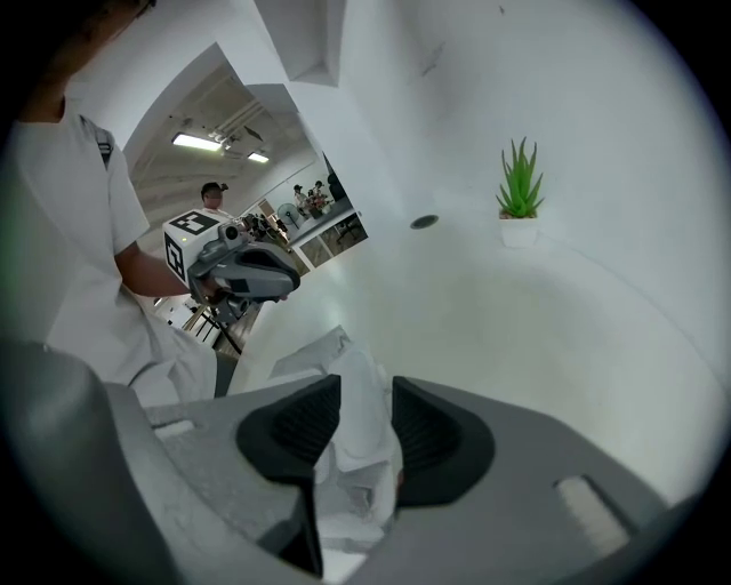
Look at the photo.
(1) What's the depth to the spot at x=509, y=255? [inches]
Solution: It's roughly 7.5 inches from the lens.
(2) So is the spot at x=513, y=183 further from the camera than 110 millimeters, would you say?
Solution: Yes
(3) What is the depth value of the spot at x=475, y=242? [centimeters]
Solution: The depth is 24.2 centimeters.
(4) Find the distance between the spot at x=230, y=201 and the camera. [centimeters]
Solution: The spot at x=230, y=201 sits about 403.3 centimeters away.
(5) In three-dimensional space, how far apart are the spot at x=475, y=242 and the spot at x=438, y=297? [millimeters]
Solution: Estimated: 125 millimeters.
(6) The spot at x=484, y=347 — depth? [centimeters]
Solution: The depth is 13.7 centimeters.
